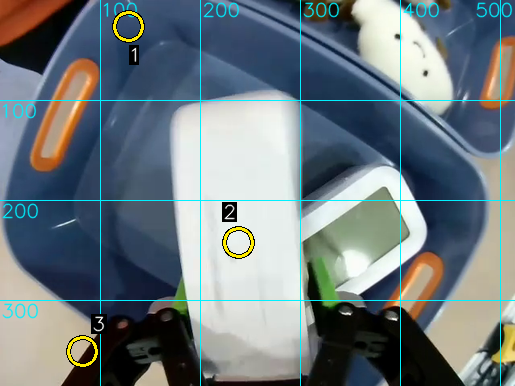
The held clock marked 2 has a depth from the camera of 10.3 centimeters.
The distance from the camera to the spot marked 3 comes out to 25.4 centimeters.
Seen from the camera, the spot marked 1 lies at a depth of 16.6 centimeters.
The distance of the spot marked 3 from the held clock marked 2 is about 28.9 centimeters.
